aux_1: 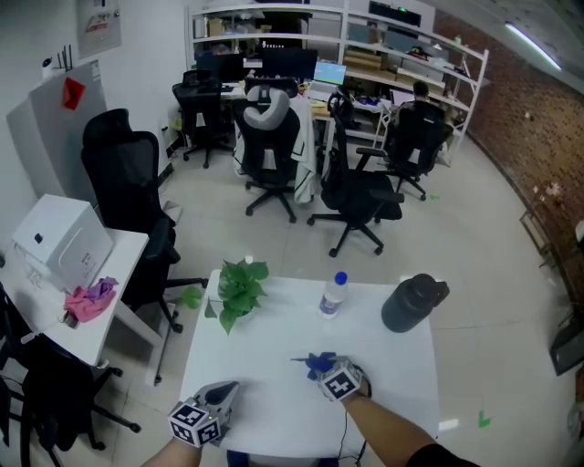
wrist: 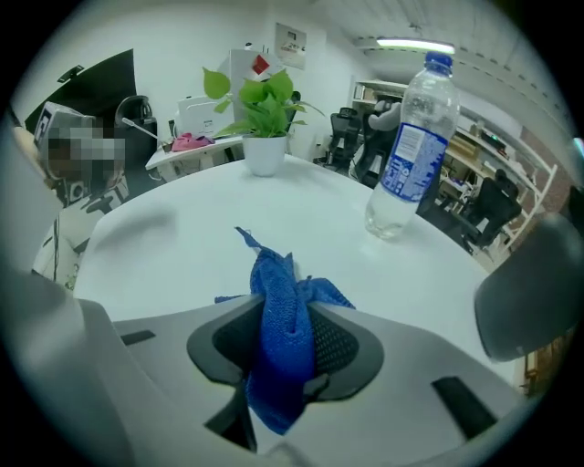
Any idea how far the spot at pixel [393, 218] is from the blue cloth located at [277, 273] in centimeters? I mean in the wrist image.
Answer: Roughly 15.4 centimetres.
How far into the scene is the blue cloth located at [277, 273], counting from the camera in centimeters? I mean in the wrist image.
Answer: Roughly 10.5 centimetres.
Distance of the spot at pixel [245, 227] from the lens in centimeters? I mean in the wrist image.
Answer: Roughly 17.7 centimetres.
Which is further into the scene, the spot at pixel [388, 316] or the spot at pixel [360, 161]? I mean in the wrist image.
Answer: The spot at pixel [360, 161].
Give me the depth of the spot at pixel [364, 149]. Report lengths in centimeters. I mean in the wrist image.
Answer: Roughly 114.1 centimetres.
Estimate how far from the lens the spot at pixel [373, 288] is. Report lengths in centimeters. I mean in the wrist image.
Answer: Roughly 12.3 centimetres.
